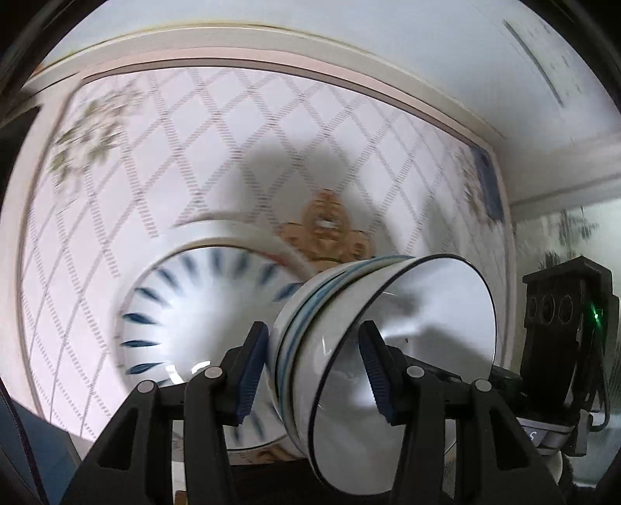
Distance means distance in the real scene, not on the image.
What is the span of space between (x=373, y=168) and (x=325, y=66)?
192 millimetres

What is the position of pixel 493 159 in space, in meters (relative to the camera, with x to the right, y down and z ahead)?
(0.442, -0.255, 0.405)

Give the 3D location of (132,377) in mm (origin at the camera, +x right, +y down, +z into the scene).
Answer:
(-147, 93, 138)

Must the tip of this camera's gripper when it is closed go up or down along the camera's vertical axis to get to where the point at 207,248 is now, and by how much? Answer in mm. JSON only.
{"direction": "up", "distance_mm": 47}

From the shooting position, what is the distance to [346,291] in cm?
9.3

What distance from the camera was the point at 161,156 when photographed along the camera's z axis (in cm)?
19.7

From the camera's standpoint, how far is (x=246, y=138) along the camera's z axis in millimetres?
229

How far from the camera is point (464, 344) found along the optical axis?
0.380 feet

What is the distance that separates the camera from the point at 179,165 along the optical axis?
204mm

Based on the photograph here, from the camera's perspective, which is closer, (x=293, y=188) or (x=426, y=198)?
(x=293, y=188)

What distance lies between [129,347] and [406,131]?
0.437 m

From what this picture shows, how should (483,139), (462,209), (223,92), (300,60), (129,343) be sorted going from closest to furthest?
(129,343)
(223,92)
(300,60)
(462,209)
(483,139)

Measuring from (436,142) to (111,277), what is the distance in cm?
49.9

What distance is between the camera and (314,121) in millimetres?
258

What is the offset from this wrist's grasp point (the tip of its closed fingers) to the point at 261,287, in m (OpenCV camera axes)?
(-0.041, -0.015, 0.066)

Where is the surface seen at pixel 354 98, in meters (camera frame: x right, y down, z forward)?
(0.064, -0.244, 0.283)

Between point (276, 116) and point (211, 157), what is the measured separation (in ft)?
0.310

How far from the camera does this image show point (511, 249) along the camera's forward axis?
0.390 meters

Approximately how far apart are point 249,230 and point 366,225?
14.1 centimetres

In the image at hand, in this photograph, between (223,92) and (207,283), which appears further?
(223,92)

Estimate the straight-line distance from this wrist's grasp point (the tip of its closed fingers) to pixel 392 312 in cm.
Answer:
5.2

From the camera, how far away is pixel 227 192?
0.718 feet

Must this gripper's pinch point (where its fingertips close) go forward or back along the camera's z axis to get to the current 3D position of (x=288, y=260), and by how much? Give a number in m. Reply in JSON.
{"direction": "forward", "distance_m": 0.061}

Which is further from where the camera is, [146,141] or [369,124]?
[369,124]

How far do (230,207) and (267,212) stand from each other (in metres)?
0.037

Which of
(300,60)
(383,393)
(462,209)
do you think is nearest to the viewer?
(383,393)

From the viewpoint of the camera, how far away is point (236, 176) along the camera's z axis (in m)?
0.223
